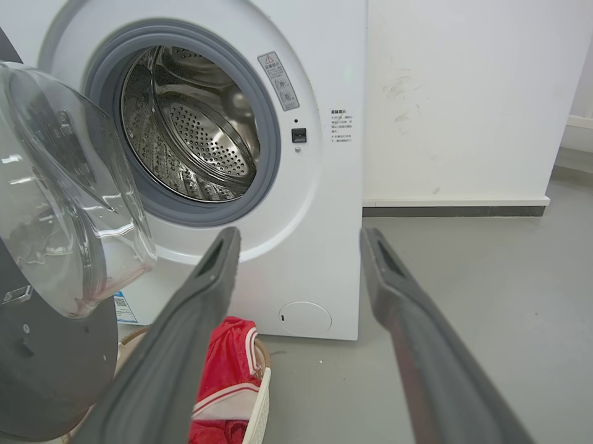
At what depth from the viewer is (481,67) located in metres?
0.881

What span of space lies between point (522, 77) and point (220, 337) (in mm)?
1080

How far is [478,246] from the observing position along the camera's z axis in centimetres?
98.0

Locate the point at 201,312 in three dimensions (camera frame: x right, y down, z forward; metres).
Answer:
(-0.026, 0.025, 0.083)

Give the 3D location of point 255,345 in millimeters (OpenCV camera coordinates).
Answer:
(-76, 224, 553)

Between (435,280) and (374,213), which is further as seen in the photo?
(374,213)

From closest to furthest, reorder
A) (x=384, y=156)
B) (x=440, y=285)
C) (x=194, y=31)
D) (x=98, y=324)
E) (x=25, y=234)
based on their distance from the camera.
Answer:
(x=25, y=234)
(x=98, y=324)
(x=194, y=31)
(x=440, y=285)
(x=384, y=156)

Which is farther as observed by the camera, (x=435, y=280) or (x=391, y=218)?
(x=391, y=218)

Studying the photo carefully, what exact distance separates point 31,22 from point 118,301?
1.872ft

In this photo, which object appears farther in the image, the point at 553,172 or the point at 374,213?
the point at 553,172

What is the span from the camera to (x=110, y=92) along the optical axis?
0.512 m

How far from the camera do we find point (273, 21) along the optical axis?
0.383m

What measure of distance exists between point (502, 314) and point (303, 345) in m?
0.496

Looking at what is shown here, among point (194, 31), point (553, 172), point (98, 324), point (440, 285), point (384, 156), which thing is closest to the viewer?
point (98, 324)

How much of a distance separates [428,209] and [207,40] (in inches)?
38.24

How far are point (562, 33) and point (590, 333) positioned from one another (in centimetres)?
79.7

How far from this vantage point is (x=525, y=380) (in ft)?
1.969

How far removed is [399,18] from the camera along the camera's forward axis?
33.23 inches

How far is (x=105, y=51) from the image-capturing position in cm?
45.2

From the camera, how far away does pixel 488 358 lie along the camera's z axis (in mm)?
645

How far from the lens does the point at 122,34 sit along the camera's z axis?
434 millimetres

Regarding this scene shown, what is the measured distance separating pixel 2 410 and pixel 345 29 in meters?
0.480

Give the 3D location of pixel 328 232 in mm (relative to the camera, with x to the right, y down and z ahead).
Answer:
(56, 17, 537)
